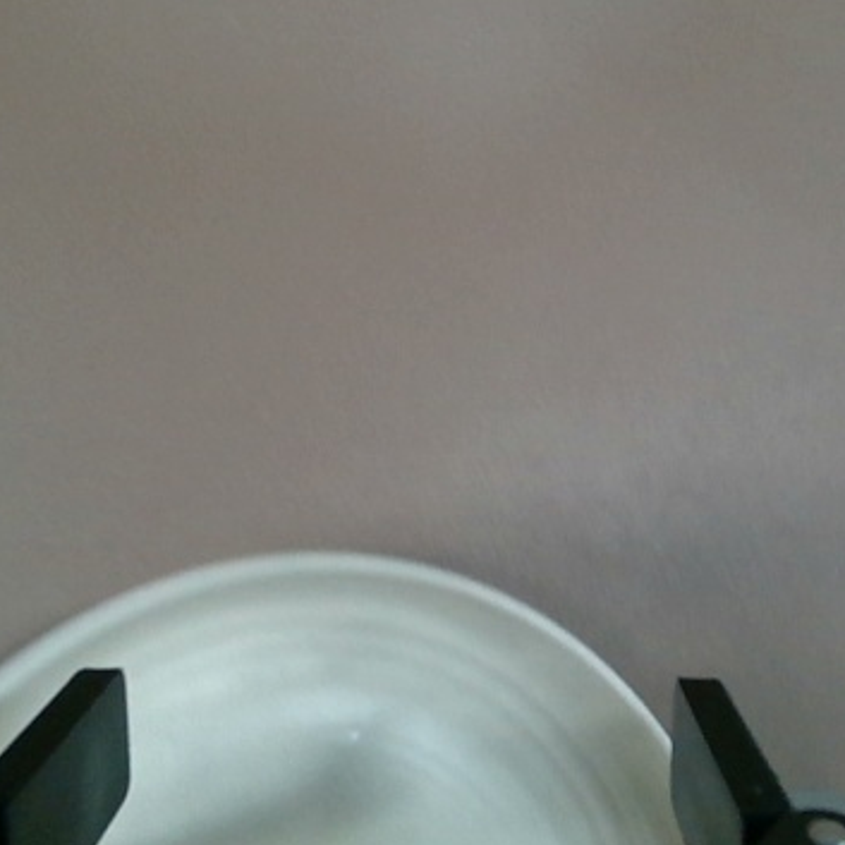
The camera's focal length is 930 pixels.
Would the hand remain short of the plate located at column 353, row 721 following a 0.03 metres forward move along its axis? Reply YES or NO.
YES
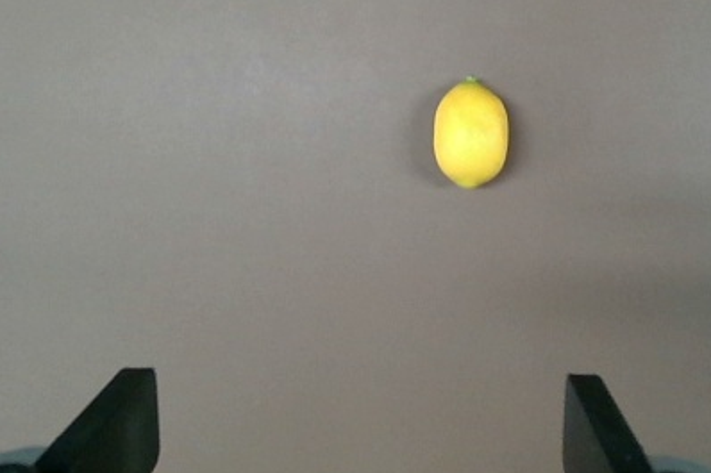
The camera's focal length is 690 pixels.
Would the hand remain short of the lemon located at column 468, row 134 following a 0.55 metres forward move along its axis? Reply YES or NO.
NO
